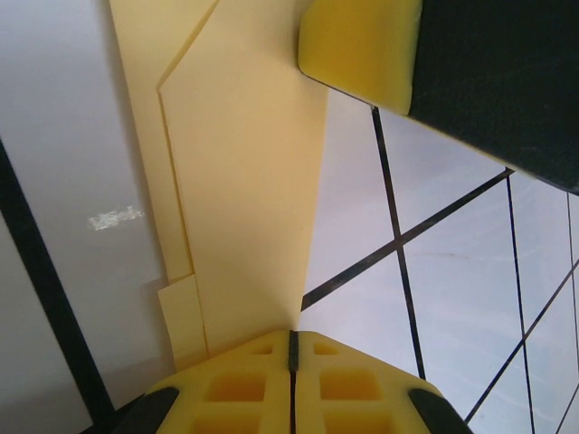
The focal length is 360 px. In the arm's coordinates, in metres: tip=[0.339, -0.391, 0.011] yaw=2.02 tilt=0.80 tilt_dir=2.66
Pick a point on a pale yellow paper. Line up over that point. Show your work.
Pale yellow paper: at (246, 117)
Where the gripper would land: (283, 345)
Gap right in the picture ~ -0.013 m
Gap up in the picture ~ 0.058 m
Picture right, in the arm's axes = (cos(yaw), sin(yaw)) = (cos(2.02), sin(2.02)) = (-0.434, 0.901)
Picture up, in the arm's axes = (-sin(yaw), cos(yaw)) = (-0.901, -0.434)
Move = gap right * picture right + gap up * picture up = -0.013 * (-0.434, 0.901) + 0.058 * (-0.901, -0.434) = (-0.047, -0.037) m
New position = tip + move = (0.339, -0.391) + (-0.047, -0.037) = (0.292, -0.428) m
Length of the move = sqrt((-0.047)**2 + (-0.037)**2) = 0.060 m
Lined up to begin with (within 0.02 m)? 0.060 >= 0.02, so no
